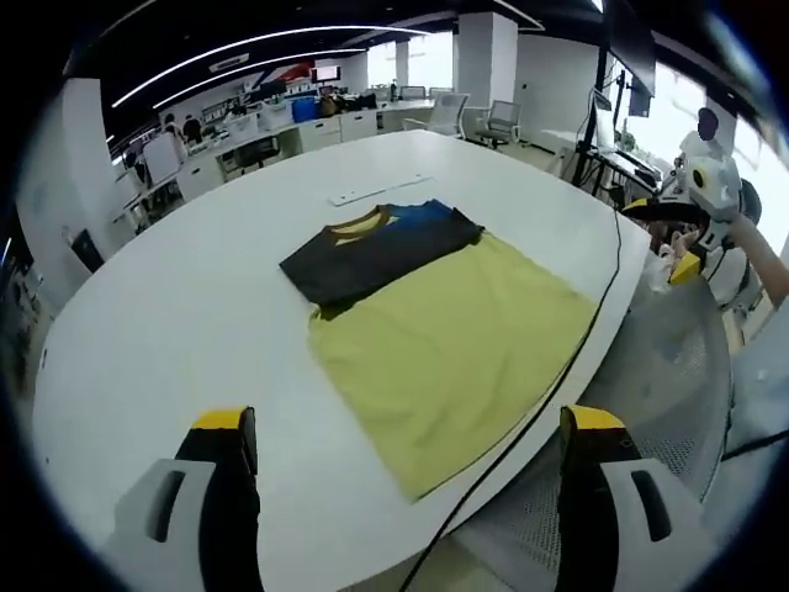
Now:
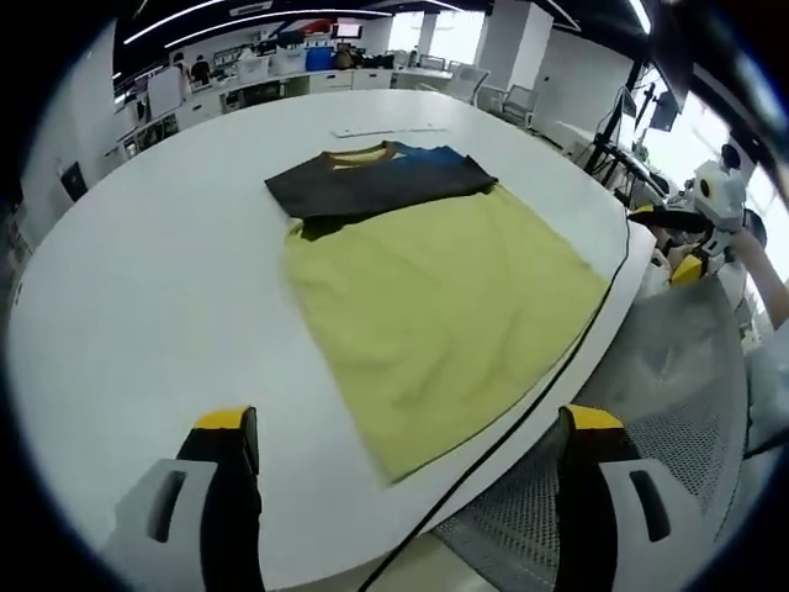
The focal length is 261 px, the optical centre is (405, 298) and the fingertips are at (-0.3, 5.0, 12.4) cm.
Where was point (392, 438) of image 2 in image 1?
[412, 467]
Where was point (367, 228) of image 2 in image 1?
[375, 301]
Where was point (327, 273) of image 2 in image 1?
[347, 350]
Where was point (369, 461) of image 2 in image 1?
[397, 486]
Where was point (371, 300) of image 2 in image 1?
[385, 367]
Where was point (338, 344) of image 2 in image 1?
[364, 405]
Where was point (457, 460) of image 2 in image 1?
[469, 475]
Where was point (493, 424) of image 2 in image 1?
[494, 448]
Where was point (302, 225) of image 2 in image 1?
[320, 309]
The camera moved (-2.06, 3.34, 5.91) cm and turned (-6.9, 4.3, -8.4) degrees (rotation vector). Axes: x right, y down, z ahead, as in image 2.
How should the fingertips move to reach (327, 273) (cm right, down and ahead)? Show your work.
Match in image 1: (347, 350)
Lens distortion: small
With the camera's turn undone = (347, 350) rotated by (6.9, -4.3, 8.4) degrees = (322, 308)
Disparity in y = 308 - 273 = 35 px
Pixels from centre = 308 - 298 = 10 px
Depth = (focal length × move down - pixels from centre × move ahead) / disparity = (261 × 3.34 - 10 × 5.91) / 35 = (871.74 - 59.1) / 35 = 812.64 / 35 = 23.2 cm
Right of the camera ≈ -7.2 cm
Down from the camera ≈ -2.3 cm
Offset = (right, down, depth) - fingertips = (-7.2, -2.3, 23.2) - (-0.3, 5.0, 12.4) = (-6.9, -7.3, 10.8) cm
Would closing now pinch that exact spot? no
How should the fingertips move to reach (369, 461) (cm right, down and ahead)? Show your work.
Match in image 1: (397, 486)
Lens distortion: too large to triangulate
Depth ≈ 14.8 cm
Right of the camera ≈ -2.4 cm
Down from the camera ≈ 10.9 cm
Offset = (right, down, depth) - fingertips = (-2.4, 10.9, 14.8) - (-0.3, 5.0, 12.4) = (-2.1, 5.9, 2.4) cm
Would closing now pinch that exact spot? no
